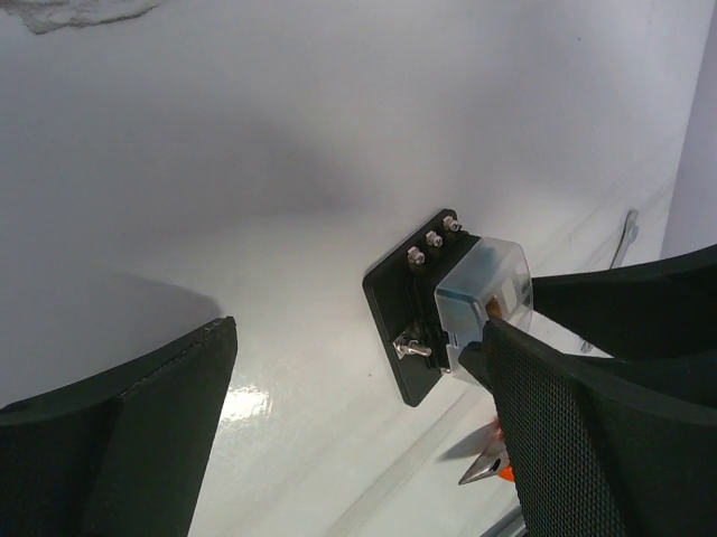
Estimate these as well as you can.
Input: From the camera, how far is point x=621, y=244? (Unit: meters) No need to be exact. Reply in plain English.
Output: Approximately 0.45 m.
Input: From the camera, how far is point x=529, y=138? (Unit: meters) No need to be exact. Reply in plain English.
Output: Approximately 0.27 m.
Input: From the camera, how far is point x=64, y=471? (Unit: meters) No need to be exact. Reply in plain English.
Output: Approximately 0.07 m.
